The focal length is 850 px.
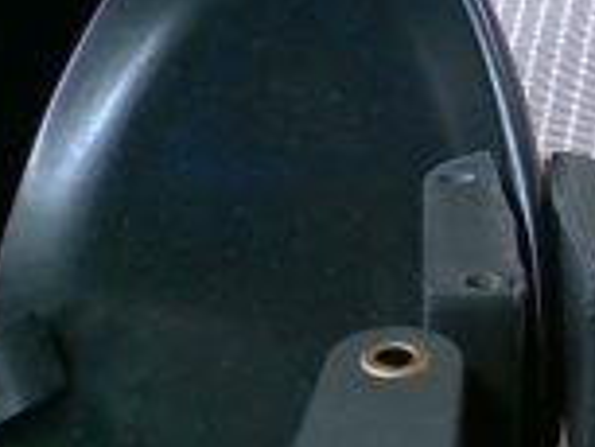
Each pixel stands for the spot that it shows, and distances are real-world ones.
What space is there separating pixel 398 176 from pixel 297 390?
0.051m

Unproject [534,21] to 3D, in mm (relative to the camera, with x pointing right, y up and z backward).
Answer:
(84, 72, -287)

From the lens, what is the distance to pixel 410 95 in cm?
15.8

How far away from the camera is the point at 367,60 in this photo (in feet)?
0.557

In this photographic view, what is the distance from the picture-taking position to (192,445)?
20.6cm

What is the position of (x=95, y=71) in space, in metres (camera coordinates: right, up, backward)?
(-0.057, 0.044, -0.256)

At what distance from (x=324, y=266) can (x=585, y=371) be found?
103 mm

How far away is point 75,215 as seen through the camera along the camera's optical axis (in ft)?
0.839

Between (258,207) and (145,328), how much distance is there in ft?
0.167

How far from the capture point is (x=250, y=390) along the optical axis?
19.3 centimetres

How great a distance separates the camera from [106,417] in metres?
0.235

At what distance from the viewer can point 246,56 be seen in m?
0.210

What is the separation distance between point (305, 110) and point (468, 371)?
11.9 centimetres

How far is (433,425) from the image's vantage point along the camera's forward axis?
0.204 feet

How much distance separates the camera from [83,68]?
25.9cm

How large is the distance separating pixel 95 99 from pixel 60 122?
15mm

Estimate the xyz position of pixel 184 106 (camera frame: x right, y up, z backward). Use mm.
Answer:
(-29, 31, -230)

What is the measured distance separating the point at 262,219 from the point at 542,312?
11.7 centimetres
